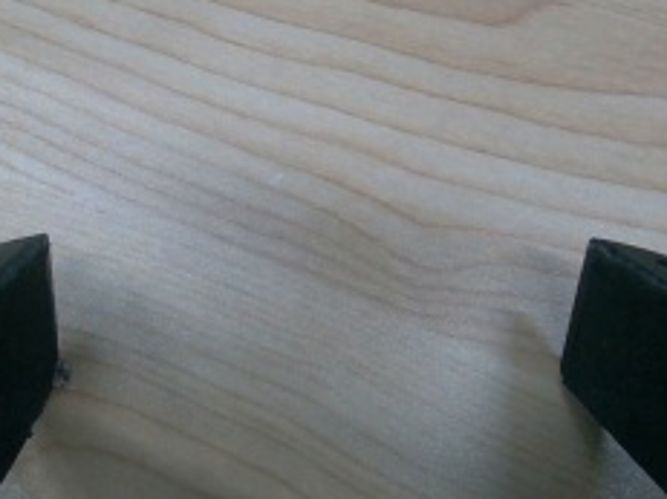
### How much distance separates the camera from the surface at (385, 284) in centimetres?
Depth: 11.2cm.

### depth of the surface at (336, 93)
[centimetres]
The surface at (336, 93) sits about 13.1cm away.

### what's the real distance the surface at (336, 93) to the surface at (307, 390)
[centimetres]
Estimated: 6.2cm.

